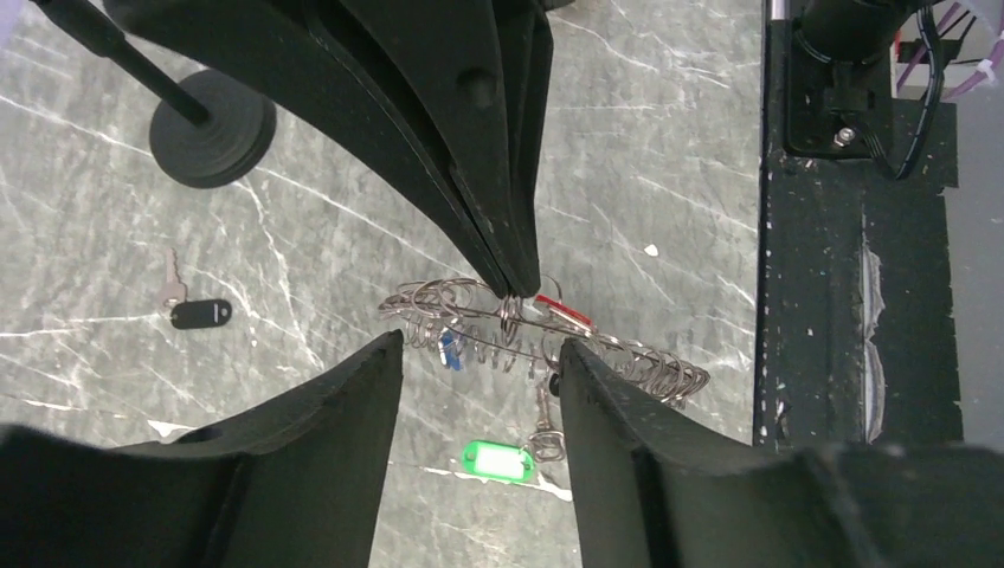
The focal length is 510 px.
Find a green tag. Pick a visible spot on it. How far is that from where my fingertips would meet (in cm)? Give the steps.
Where the fingertips would meet: at (479, 347), depth ≈ 14.9 cm
Green tag: at (495, 459), depth ≈ 34.3 cm
Forward = object depth - fingertip depth = 34.3 - 14.9 = 19.4 cm
Right of the fingertips ≈ 0.3 cm
Down from the fingertips ≈ 9.8 cm
Total distance = √(forward² + right² + down²) = √(19.4² + 0.3² + 9.8²) = 21.7 cm
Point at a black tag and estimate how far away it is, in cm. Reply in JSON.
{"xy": [195, 312], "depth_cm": 39.7}
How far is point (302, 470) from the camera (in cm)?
7.5
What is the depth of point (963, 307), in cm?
32.8
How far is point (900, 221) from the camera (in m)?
0.346
